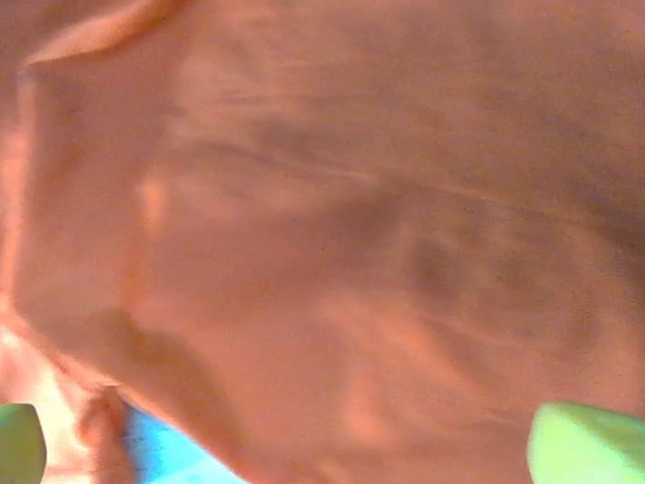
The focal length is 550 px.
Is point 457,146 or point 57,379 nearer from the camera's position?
point 457,146

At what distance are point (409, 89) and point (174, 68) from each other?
104 mm

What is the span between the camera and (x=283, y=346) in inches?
8.27

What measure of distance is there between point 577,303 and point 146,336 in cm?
16.5

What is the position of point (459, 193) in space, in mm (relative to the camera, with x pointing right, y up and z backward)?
(48, 17, -196)

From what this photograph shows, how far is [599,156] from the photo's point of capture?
0.184 meters

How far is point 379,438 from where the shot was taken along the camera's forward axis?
0.198 metres

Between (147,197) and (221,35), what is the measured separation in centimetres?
7.7

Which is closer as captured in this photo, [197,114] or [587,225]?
[587,225]

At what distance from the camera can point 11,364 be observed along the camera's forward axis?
247mm

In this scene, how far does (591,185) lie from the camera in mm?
184

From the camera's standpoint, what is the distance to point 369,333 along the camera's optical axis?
20.1cm

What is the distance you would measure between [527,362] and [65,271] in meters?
0.196

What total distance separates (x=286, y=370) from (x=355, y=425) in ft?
0.106

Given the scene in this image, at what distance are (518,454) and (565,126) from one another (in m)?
0.110

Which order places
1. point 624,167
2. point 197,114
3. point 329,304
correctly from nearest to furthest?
point 624,167, point 329,304, point 197,114

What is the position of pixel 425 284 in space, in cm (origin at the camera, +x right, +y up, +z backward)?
(3.6, -1.5, -19.7)

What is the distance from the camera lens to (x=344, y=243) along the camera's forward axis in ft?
0.675

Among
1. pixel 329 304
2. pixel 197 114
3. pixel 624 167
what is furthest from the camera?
pixel 197 114

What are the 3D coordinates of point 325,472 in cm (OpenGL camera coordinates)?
(0.1, -8.5, -20.2)

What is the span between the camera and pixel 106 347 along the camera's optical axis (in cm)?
23.3

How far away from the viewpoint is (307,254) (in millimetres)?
210

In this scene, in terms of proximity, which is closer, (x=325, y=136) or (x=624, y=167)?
(x=624, y=167)
